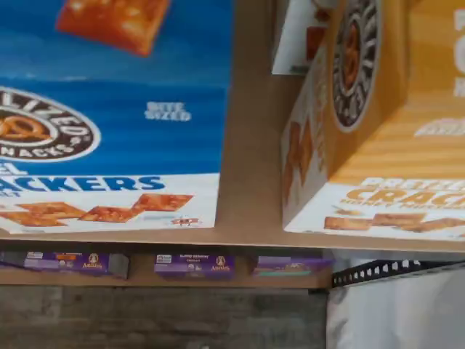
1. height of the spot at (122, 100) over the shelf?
~20 cm
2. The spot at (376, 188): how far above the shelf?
~13 cm
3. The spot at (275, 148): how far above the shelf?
~0 cm
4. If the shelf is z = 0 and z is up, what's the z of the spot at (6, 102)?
~20 cm
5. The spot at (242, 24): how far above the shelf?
~0 cm
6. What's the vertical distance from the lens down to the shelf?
~32 cm
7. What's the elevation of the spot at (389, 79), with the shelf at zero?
~20 cm
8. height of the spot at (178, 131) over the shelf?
~18 cm
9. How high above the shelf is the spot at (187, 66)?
~21 cm
